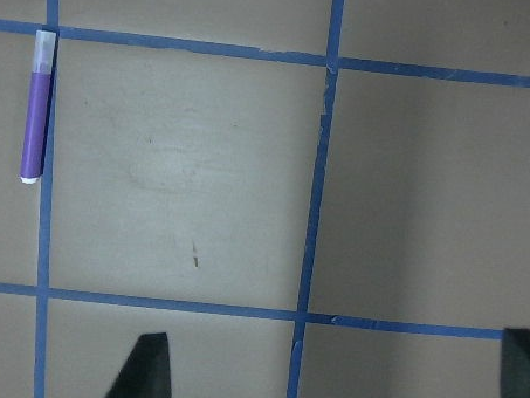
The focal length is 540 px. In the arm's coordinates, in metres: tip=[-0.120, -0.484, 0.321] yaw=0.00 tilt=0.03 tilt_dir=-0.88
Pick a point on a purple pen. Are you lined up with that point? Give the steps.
Purple pen: pixel (41, 81)
Going straight down, the gripper lands at: (300, 162)
Gap right in the image ≈ -0.220 m
Gap up in the image ≈ 0.077 m
Image right, in the arm's axes = (cos(yaw), sin(yaw)) = (cos(0.00), sin(0.00)) = (1.000, 0.000)
Image up, in the arm's axes = (-sin(yaw), cos(yaw)) = (0.000, 1.000)
Move = gap right × image right + gap up × image up = -0.220 × (1.000, 0.000) + 0.077 × (0.000, 1.000) = (-0.220, 0.077) m
Target = tip + move = (-0.120, -0.484) + (-0.220, 0.077) = (-0.340, -0.407) m
Distance to move = √((-0.220)² + 0.077²) = 0.233 m
Lined up (within 0.02 m)? 0.233 ≥ 0.02, so no
